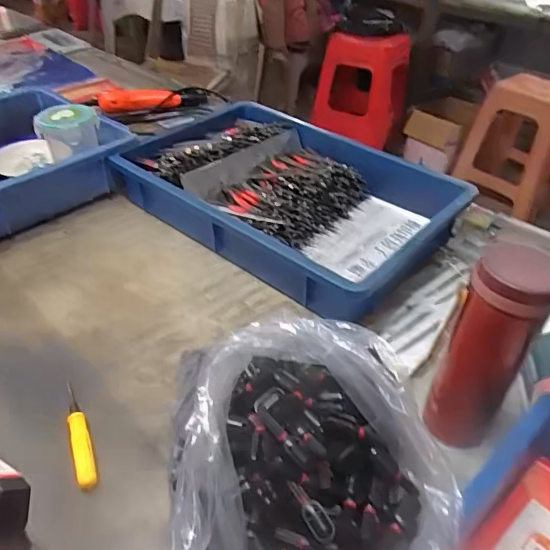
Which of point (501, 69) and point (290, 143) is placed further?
point (501, 69)

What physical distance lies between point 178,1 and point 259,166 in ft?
6.92

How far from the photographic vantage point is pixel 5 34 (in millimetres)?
1348

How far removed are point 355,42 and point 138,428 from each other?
189.4 cm

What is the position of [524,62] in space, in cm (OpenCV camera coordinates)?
(103.8, -88.1, 208.5)

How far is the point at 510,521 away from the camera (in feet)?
1.31

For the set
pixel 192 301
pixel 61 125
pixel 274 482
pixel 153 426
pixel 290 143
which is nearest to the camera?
pixel 274 482

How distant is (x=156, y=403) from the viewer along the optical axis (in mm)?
472

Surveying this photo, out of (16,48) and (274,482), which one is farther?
(16,48)

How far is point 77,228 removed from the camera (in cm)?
67.4

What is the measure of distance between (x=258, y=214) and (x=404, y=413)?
384mm

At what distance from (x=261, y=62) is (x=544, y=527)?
2148mm

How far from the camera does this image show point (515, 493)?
412 millimetres

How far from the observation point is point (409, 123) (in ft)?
6.70

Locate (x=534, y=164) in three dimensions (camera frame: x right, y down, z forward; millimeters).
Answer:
(934, -398, 1805)

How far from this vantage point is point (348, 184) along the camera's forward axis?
0.73 meters

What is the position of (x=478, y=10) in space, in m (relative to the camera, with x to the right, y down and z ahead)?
(0.816, -1.062, 2.013)

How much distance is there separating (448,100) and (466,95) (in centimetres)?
8.6

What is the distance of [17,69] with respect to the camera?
1158 mm

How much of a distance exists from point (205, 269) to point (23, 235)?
24.7 cm

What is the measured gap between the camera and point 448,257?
0.66 m

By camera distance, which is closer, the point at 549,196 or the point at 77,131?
the point at 77,131

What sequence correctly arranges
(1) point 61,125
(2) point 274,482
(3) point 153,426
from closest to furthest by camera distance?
(2) point 274,482
(3) point 153,426
(1) point 61,125
